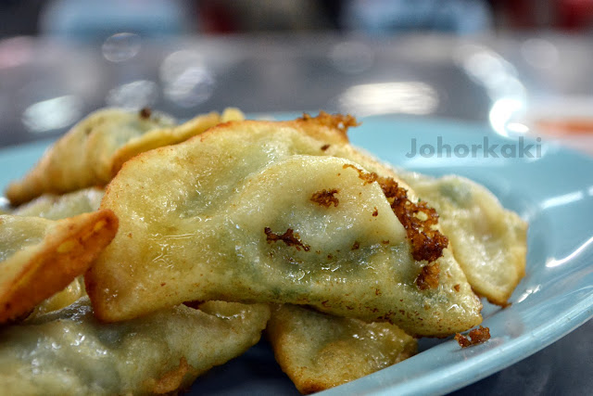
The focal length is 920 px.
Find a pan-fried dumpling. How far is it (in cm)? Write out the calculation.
Location: (277, 231)
Opposite edges: (102, 206), (452, 256)
Apparent size = √((452 - 102)² + (256 - 206)²) = 354 px
Physical size ≈ 7.3 cm
Distance = focal length × physical size / apparent size = 920 × 7.3 / 354 = 19.0 cm
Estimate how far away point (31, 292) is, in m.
0.169
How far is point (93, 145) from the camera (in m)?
0.248
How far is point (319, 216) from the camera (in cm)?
19.0
